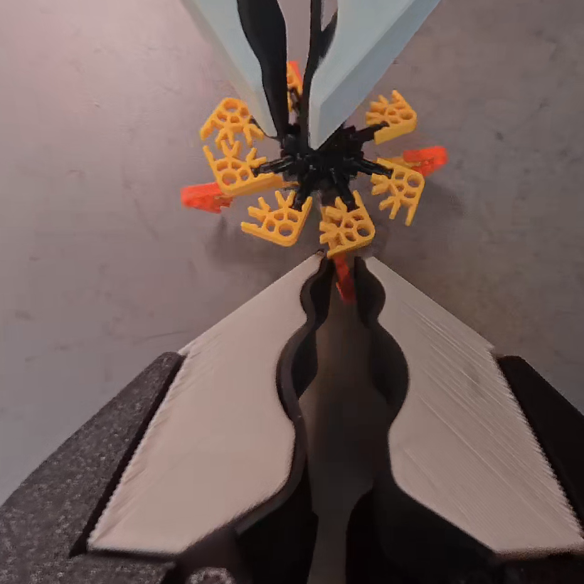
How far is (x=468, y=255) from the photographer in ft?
0.51

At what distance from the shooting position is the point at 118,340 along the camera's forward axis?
0.16 metres

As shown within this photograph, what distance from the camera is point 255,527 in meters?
0.07

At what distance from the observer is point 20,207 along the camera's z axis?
0.554ft

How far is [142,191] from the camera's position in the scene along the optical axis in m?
0.17

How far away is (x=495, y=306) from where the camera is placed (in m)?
0.15

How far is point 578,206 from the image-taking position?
15.9 centimetres

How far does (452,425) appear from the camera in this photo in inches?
3.08

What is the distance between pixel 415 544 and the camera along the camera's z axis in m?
0.07
